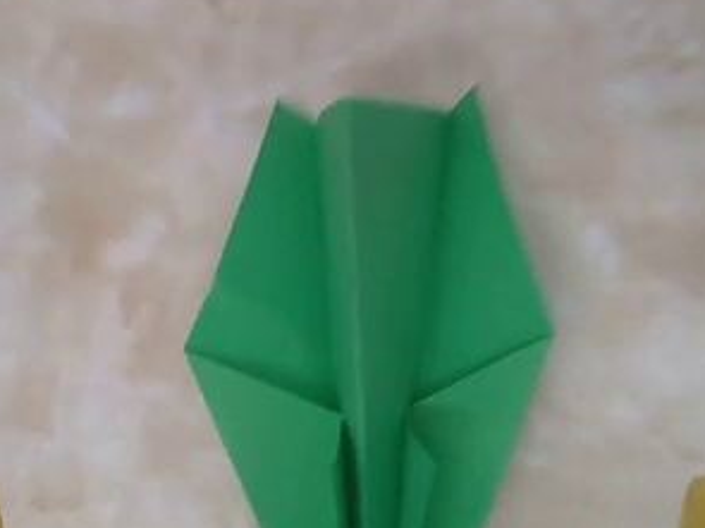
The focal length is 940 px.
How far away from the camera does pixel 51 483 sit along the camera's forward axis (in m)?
0.308

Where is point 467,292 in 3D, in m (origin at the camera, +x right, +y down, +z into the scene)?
(0.036, 0.008, 0.298)

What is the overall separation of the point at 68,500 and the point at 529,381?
15.0cm

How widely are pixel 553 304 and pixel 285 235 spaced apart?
3.48 inches

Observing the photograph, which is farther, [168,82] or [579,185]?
[168,82]

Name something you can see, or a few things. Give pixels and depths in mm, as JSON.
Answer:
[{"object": "paper plane", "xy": [376, 373], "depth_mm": 284}]

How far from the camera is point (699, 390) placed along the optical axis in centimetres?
28.8

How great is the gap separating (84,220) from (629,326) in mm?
187

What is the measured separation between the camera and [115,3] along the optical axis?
0.355 meters

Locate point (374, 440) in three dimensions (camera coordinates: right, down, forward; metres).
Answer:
(0.006, 0.051, 0.279)

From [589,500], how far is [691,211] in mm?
96

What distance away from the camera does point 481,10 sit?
33.2 cm

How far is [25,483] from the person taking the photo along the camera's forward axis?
1.014 ft

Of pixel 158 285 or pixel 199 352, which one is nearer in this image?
pixel 199 352

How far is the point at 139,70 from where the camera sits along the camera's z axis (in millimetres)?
345

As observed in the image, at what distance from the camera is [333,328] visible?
296 millimetres

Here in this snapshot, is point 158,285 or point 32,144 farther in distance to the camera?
point 32,144

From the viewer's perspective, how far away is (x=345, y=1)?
1.119 feet
